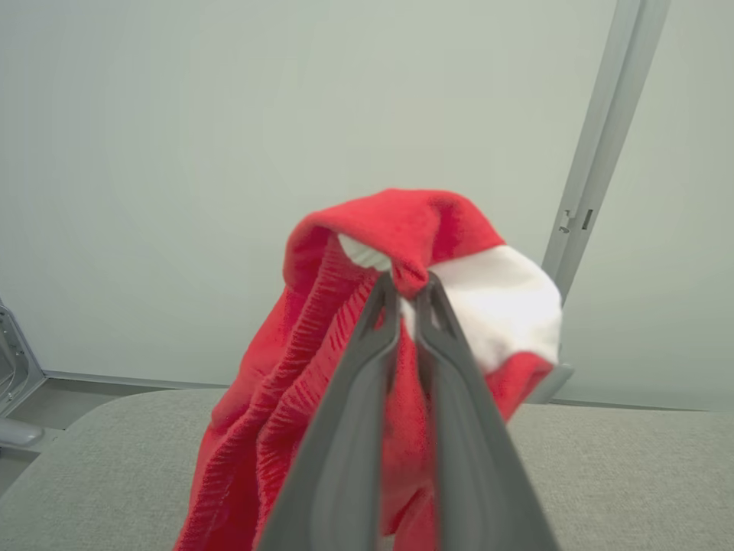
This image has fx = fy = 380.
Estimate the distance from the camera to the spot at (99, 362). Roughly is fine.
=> 0.78 meters
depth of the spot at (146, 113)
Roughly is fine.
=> 0.53 meters
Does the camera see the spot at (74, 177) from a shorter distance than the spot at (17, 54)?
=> nope
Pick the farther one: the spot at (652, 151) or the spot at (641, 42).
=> the spot at (652, 151)
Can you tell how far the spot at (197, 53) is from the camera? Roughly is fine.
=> 0.48 meters
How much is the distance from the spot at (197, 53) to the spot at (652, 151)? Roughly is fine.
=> 0.64 meters
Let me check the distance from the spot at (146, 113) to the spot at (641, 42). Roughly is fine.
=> 0.67 meters
